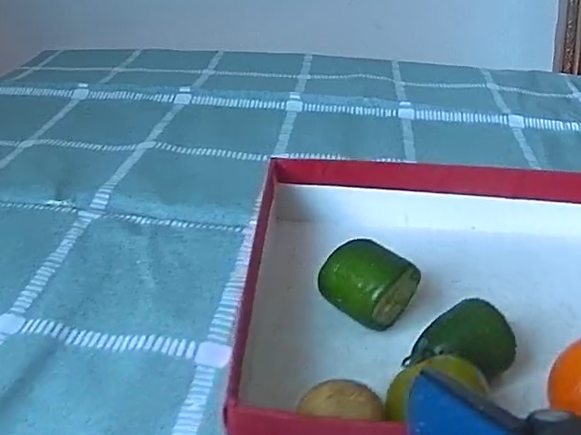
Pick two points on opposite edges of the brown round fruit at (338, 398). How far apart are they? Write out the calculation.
Real span ≈ 2.5 cm
Opposite edges: (302, 395), (382, 403)
Span in pixels = √((382 − 302)² + (403 − 395)²) = 80 px
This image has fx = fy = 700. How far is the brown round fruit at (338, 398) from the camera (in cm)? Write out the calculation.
Depth = focal length × real span ÷ span in pixels = 700 × 2.5 ÷ 80 = 21.9 cm
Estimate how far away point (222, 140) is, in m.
0.49
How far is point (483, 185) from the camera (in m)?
0.35
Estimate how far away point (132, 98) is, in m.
0.58
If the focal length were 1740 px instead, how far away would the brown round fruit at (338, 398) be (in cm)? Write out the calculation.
Depth = focal length × real span ÷ span in pixels = 1740 × 2.5 ÷ 80 = 54.4 cm
